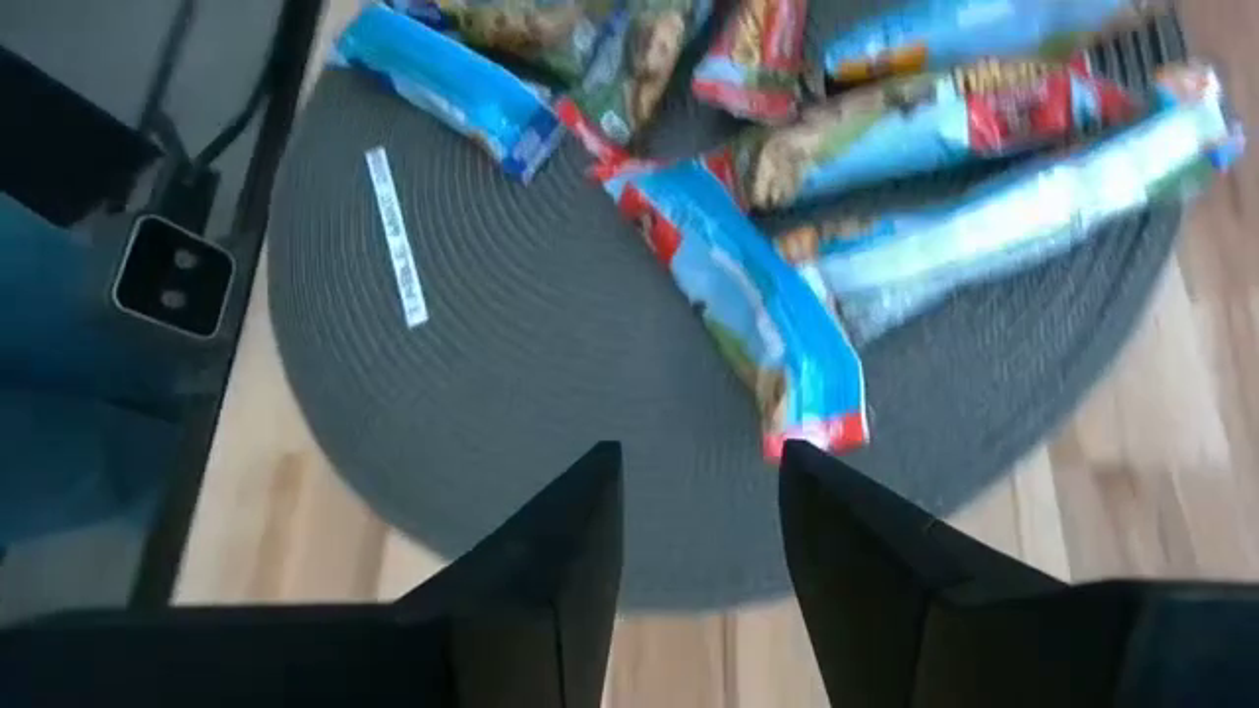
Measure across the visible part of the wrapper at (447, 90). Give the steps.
True size ≈ 3.2 cm
Endpoints: (433, 115), (472, 51)
Apparent size = √((472 − 433)² + (115 − 51)²) = 75 px
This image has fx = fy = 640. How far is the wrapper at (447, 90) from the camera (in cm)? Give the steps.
Distance from the camera = focal length × true size / apparent size = 640 × 3.2 / 75 = 27.3 cm
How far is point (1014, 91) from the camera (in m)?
0.20
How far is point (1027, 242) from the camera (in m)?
0.18
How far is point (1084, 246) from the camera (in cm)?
20.1
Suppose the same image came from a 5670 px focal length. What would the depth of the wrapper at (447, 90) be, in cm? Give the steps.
Distance from the camera = focal length × true size / apparent size = 5670 × 3.2 / 75 = 241.9 cm
